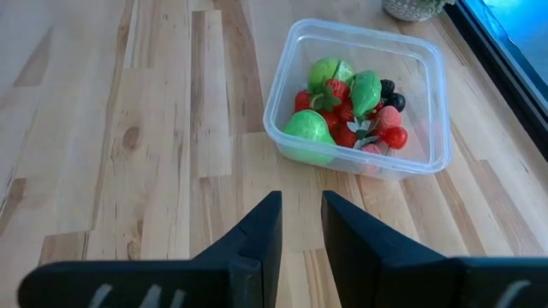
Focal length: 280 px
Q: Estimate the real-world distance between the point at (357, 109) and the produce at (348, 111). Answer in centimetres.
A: 1.2 cm
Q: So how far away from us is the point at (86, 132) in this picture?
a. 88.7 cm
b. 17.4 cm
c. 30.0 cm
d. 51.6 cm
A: c. 30.0 cm
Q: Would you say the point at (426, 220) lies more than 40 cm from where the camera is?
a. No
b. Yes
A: a. No
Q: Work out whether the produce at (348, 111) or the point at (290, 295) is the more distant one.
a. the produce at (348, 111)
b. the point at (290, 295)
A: a. the produce at (348, 111)
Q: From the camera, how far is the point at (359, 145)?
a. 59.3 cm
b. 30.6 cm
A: b. 30.6 cm
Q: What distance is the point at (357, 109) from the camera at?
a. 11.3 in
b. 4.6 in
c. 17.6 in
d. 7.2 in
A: a. 11.3 in
